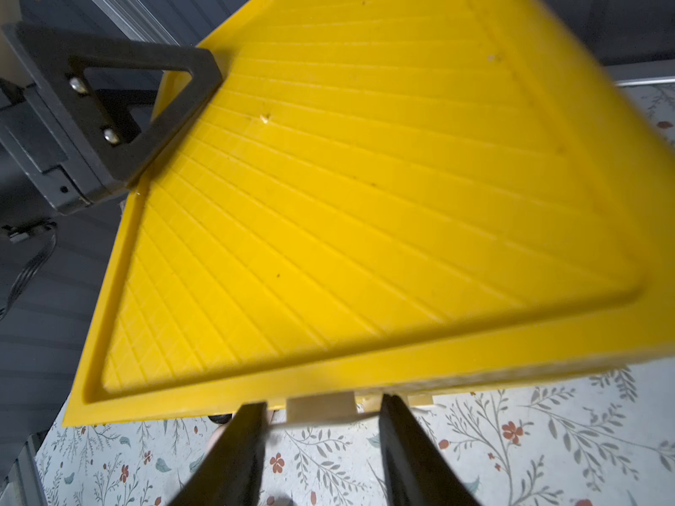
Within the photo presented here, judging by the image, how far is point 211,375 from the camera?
0.09 m

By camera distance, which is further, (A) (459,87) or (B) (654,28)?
(B) (654,28)

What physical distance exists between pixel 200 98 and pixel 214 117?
0.056ft

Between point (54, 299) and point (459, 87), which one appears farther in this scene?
point (54, 299)

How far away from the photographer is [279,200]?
9.8 cm

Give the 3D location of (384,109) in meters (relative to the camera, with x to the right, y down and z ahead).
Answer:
(0.015, -0.043, 0.091)

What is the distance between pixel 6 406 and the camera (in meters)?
0.48

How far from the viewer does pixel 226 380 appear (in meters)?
0.08

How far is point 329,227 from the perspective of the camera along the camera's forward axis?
0.09 meters

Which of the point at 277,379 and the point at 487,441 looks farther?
the point at 487,441

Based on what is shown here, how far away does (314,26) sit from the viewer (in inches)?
4.95

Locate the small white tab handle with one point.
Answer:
[322,414]

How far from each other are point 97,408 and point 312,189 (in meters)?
0.10

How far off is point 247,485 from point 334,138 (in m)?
0.10

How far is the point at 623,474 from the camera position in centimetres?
19.2

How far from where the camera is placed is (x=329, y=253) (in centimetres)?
8.2

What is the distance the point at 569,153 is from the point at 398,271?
0.141ft

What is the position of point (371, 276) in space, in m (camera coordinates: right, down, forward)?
(0.009, 0.006, 0.074)
